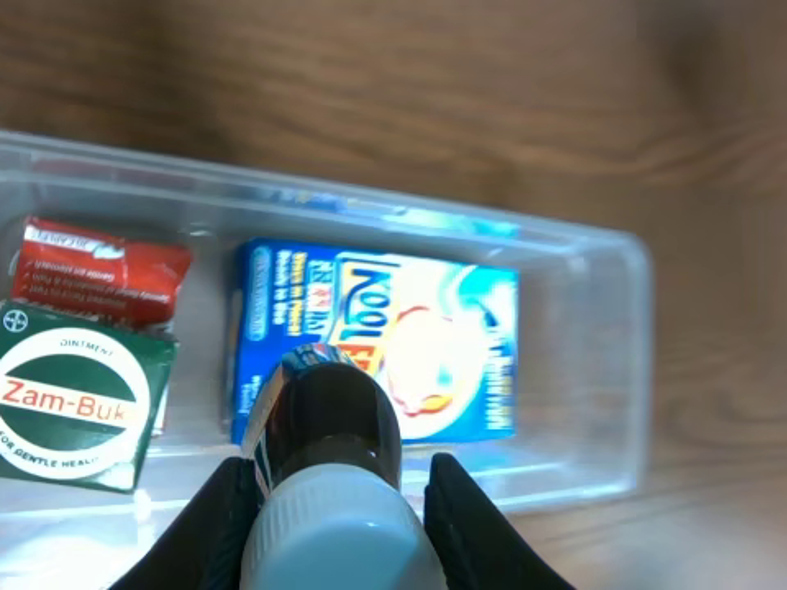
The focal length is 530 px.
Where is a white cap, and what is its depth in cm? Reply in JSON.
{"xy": [338, 538], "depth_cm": 7.1}
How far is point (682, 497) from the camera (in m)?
0.429
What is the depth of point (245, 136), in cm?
28.6
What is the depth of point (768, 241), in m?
0.481
